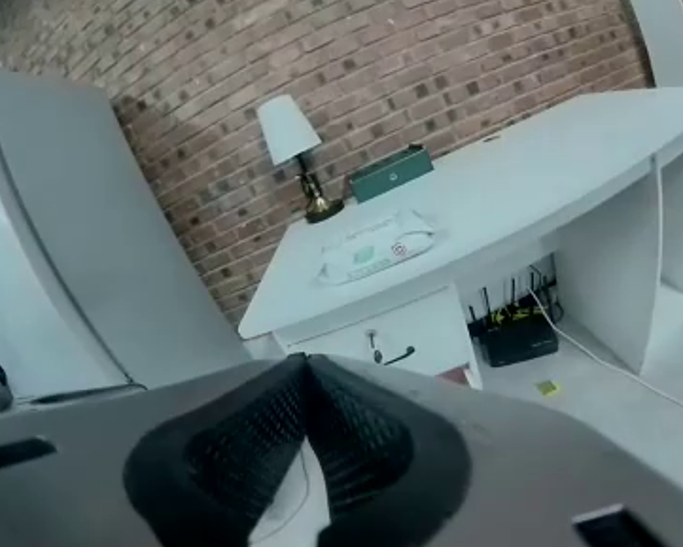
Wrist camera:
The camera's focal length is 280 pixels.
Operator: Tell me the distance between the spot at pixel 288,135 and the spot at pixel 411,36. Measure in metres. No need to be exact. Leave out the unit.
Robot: 0.59
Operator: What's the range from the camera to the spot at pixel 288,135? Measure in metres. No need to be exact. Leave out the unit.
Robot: 0.77
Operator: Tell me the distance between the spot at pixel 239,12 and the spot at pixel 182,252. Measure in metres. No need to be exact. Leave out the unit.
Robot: 0.93
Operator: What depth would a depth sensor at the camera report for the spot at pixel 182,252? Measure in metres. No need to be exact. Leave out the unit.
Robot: 0.99
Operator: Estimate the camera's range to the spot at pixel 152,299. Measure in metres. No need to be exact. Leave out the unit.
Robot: 0.76
